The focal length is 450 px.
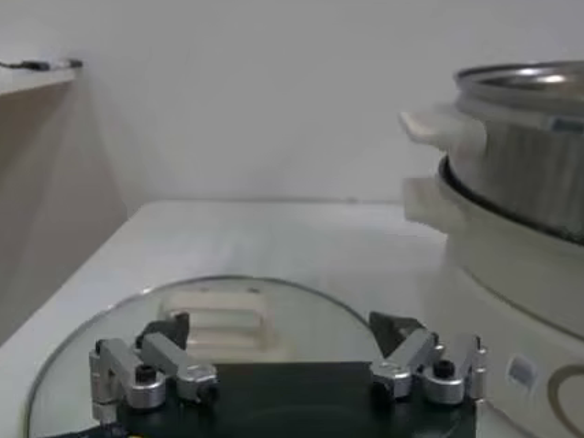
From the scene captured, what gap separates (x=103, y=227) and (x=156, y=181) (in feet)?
0.43

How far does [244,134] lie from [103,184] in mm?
248

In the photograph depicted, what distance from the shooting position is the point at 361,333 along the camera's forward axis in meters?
0.40

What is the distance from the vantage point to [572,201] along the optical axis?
0.790 feet

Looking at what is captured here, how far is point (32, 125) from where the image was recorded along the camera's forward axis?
676mm

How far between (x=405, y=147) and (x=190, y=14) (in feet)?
1.18

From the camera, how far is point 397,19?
602 mm

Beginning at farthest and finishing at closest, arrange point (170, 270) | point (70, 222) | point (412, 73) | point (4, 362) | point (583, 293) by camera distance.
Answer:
point (70, 222), point (412, 73), point (170, 270), point (4, 362), point (583, 293)

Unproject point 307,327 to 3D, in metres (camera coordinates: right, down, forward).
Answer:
(0.013, 0.098, 0.408)

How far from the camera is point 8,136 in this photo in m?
0.68

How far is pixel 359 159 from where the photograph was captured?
26.76 inches

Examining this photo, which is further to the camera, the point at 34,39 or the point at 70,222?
the point at 70,222

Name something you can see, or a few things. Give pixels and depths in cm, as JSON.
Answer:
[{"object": "white handle", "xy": [214, 322], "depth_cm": 34.6}]

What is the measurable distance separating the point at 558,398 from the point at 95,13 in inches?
26.83

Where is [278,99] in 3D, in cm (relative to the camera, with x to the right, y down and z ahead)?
(-2.1, -17.3, 65.1)

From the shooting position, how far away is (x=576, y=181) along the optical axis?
23.7 cm

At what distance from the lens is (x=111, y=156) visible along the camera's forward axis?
2.272 feet

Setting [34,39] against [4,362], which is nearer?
[4,362]
